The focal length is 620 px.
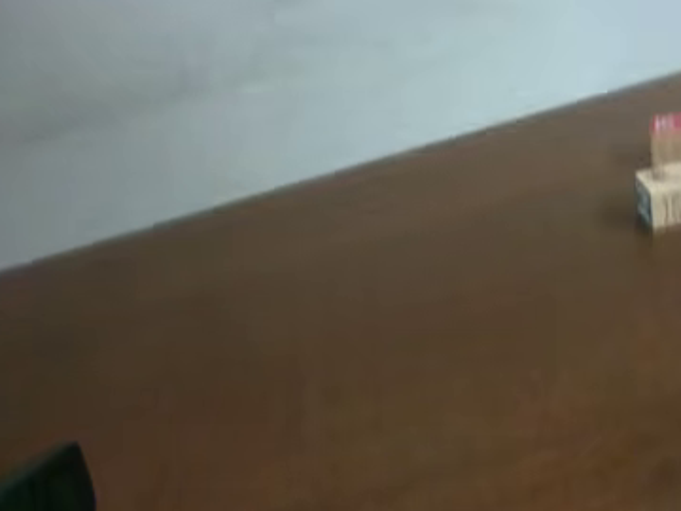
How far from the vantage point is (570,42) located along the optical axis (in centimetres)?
56.1

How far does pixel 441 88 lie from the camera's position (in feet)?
1.91

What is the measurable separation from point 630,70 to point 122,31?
18.72 inches

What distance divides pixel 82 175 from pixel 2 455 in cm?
30.1

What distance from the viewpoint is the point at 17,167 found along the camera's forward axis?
2.040 ft

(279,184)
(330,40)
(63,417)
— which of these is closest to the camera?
(63,417)

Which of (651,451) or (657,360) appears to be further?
(657,360)

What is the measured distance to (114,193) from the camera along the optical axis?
637mm

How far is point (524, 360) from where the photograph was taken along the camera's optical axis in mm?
330

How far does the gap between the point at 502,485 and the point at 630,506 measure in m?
0.06

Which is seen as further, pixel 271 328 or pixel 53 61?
pixel 53 61

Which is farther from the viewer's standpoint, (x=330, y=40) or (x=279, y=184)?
(x=279, y=184)

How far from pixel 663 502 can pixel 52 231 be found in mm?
613

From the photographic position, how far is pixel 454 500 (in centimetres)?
27.4

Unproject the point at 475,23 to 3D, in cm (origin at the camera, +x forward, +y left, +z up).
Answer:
(55.2, -12.4, 21.3)

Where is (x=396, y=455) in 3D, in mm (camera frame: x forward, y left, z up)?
(306, -28, -100)

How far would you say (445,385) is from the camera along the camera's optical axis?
0.34 m

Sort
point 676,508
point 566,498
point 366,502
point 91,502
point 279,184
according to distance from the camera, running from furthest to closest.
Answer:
point 279,184 > point 366,502 > point 566,498 > point 676,508 > point 91,502

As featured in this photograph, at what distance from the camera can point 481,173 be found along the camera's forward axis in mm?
529

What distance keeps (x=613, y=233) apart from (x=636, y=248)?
0.073 feet

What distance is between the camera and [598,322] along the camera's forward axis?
335 mm

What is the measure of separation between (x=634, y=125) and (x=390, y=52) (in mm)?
229

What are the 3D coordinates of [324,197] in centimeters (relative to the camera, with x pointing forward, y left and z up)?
(58.6, 1.4, 5.5)
